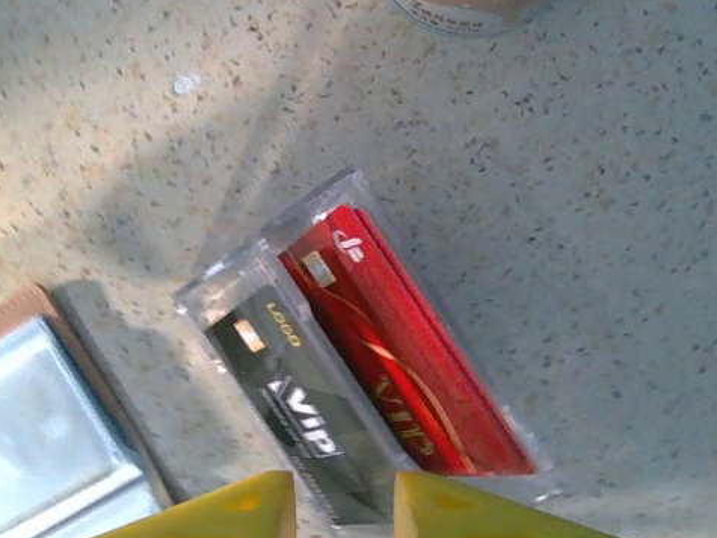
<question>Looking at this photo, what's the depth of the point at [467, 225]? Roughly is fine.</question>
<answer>That's 22 centimetres.</answer>
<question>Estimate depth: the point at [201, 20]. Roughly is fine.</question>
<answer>About 21 centimetres from the camera.</answer>
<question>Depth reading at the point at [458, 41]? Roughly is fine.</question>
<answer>I'd say 21 centimetres.</answer>
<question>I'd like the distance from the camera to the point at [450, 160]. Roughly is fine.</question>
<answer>Depth: 21 centimetres.</answer>
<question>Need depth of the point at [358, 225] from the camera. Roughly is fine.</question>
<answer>I'd say 15 centimetres.</answer>
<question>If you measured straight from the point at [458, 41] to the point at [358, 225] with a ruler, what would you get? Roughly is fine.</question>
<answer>10 centimetres or so.</answer>
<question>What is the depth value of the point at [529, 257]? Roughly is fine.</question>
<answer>Depth: 22 centimetres.</answer>
